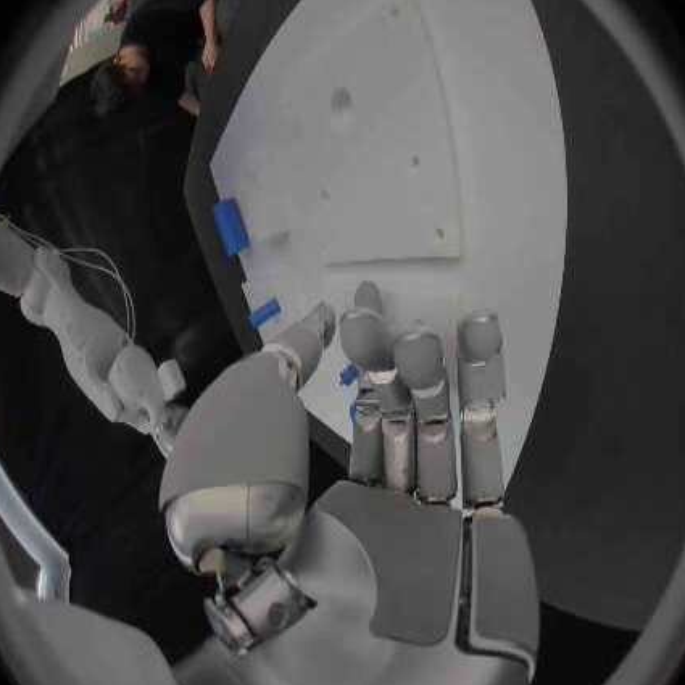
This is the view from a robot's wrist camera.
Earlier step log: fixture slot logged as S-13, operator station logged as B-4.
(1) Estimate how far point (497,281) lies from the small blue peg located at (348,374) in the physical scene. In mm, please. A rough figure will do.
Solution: 149 mm
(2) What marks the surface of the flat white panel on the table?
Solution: a few round holes or spots
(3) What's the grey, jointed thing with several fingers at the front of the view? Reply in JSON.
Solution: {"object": "robotic hand"}
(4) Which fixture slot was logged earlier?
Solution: S-13
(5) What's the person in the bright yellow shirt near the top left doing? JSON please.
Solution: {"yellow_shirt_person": null, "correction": "The person at the top left is wearing a black shirt, not yellow."}
